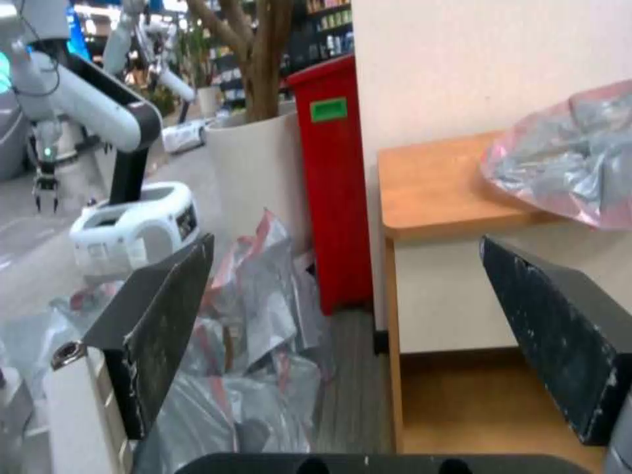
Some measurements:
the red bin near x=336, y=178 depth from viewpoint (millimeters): 931
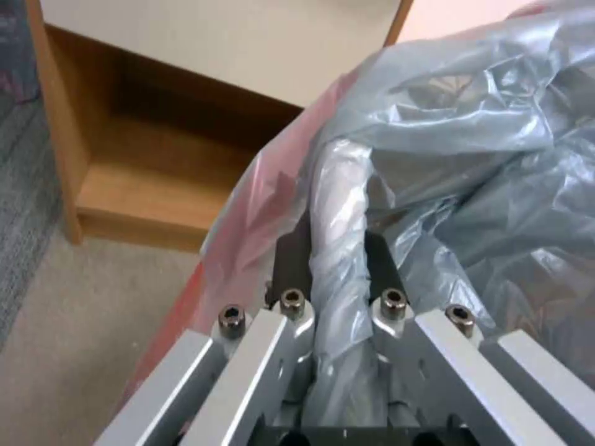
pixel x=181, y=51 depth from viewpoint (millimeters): 346
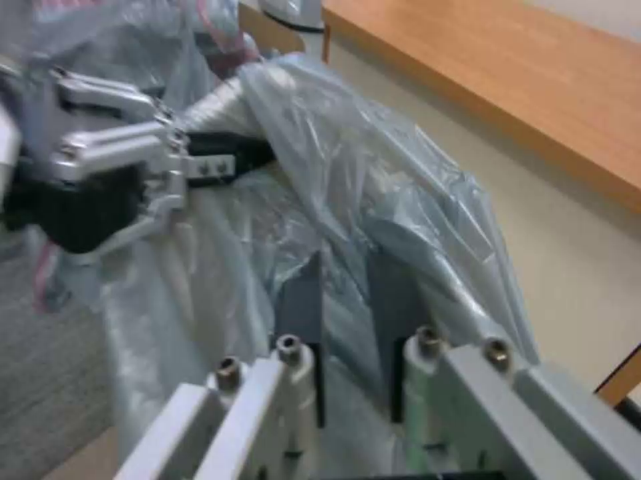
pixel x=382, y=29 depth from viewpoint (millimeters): 359
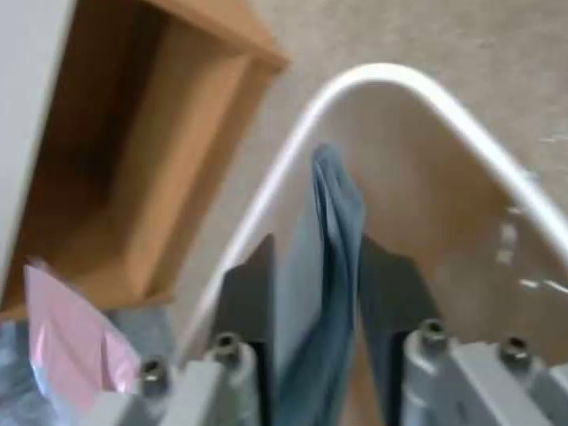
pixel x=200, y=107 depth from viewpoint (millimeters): 582
